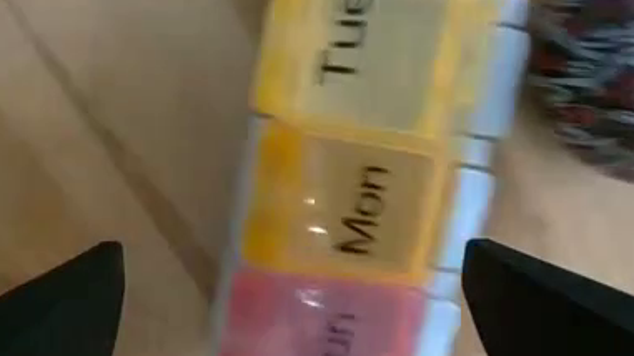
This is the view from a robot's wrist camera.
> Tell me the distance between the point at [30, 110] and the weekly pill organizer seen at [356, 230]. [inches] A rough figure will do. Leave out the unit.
3
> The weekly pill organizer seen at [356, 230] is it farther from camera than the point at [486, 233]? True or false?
false
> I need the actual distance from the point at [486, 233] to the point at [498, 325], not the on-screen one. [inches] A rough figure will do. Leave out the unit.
2
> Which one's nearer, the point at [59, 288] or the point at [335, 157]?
point at [59, 288]
